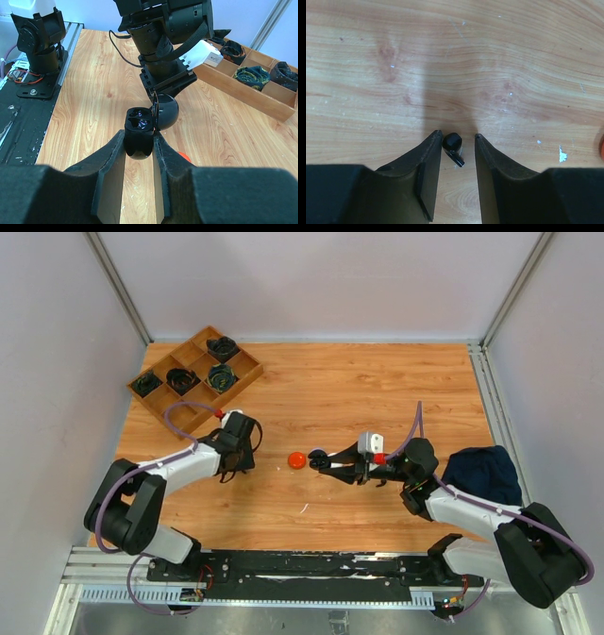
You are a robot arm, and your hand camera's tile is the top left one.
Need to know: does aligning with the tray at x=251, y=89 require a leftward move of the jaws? no
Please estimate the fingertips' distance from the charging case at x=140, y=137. 1.1 in
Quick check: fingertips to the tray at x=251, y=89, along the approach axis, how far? 10.7 in
